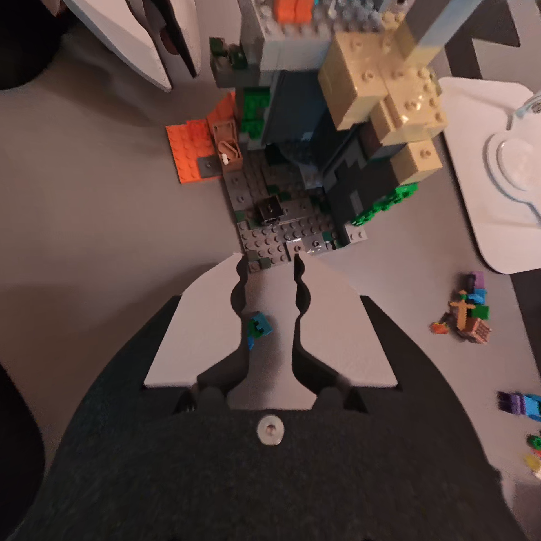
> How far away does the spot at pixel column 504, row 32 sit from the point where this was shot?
0.303 m
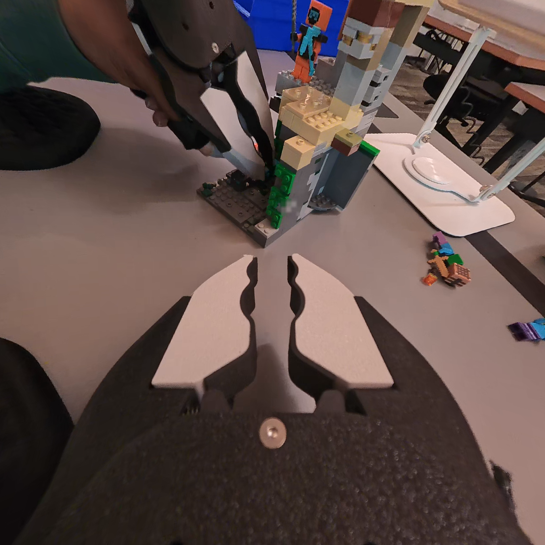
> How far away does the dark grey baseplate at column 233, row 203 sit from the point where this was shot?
0.227 m
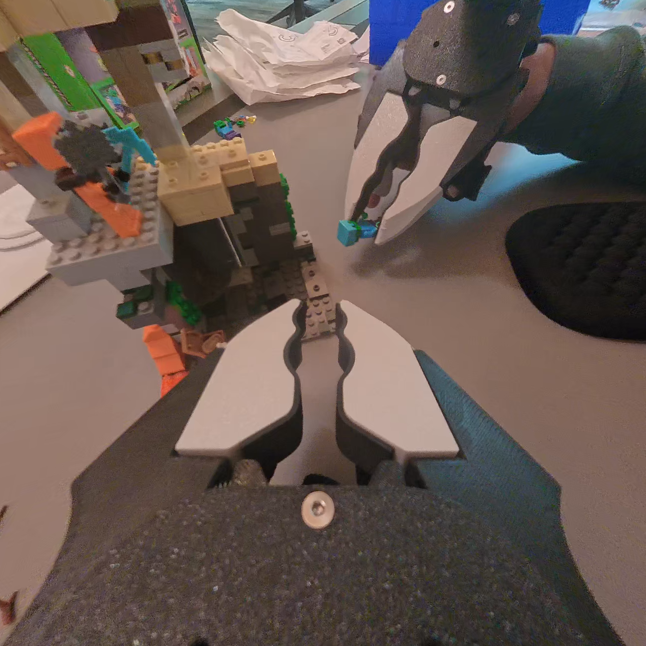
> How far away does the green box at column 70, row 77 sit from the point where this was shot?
0.325 m
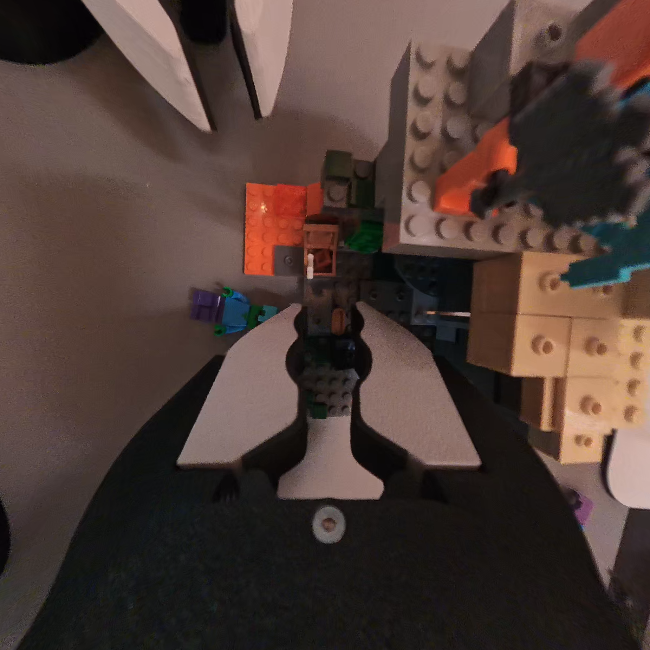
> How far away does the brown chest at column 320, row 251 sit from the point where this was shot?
0.146 m
